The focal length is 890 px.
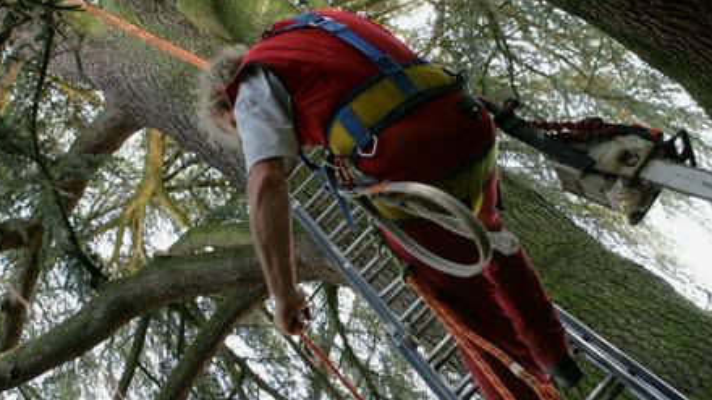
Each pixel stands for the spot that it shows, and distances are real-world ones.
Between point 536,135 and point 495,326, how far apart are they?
1.61ft

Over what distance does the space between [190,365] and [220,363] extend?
92 centimetres

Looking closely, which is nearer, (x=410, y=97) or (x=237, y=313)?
(x=410, y=97)

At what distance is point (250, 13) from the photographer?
395cm

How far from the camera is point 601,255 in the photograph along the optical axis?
2.83m

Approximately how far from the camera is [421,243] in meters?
2.17

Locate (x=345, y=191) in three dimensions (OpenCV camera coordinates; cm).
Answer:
(-2, -2, 209)

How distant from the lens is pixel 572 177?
2.19m

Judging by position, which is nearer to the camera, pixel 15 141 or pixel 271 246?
pixel 271 246

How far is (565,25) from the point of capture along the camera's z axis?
4017 mm

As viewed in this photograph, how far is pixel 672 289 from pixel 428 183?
1104mm

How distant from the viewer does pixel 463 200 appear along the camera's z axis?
6.90ft

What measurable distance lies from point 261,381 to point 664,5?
3279 millimetres

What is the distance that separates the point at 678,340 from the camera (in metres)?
2.40

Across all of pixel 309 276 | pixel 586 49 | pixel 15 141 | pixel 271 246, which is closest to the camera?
pixel 271 246

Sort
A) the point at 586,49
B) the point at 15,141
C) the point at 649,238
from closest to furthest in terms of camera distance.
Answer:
the point at 15,141, the point at 586,49, the point at 649,238

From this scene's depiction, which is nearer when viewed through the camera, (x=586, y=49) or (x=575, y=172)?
(x=575, y=172)

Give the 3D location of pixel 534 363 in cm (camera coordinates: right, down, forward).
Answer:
(47, 43, 229)

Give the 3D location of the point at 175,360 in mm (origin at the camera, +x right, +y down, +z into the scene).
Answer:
(-998, 886, 4856)

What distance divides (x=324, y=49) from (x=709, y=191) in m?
0.88

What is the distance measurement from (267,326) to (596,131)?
3.48m

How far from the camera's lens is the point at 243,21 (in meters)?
3.90

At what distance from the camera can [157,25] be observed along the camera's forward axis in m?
3.74
